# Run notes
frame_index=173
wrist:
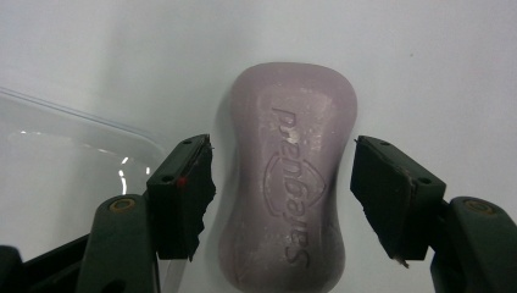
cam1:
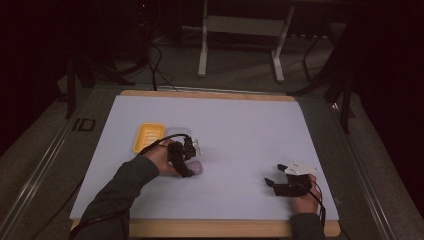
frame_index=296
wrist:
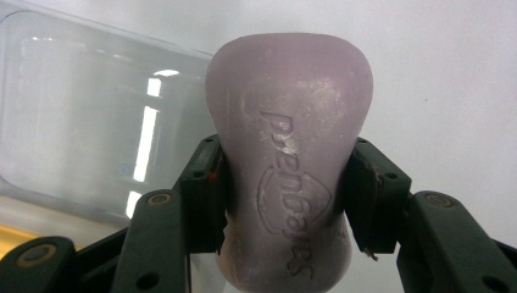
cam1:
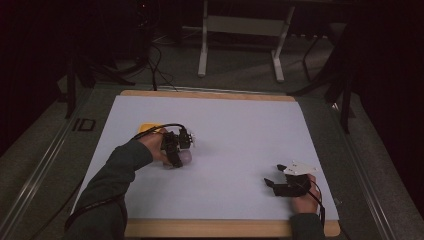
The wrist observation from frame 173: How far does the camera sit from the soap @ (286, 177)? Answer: 3.2 in
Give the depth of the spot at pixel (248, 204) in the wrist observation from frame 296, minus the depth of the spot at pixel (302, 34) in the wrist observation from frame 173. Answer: -1.8 in
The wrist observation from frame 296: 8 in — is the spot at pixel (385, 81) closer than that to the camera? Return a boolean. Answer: true
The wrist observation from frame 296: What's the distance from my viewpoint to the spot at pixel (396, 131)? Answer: 5.5 in
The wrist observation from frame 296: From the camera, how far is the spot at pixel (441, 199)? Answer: 2.7 in
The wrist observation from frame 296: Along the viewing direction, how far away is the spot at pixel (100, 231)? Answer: 5.8 in
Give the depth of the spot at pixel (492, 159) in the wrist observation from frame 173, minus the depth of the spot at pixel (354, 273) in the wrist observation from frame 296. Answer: -1.2 in
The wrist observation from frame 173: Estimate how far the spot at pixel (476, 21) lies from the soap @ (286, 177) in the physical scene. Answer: 5.0 in
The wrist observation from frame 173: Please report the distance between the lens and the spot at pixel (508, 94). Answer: 4.9 in
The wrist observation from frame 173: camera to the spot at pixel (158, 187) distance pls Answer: 2.7 in
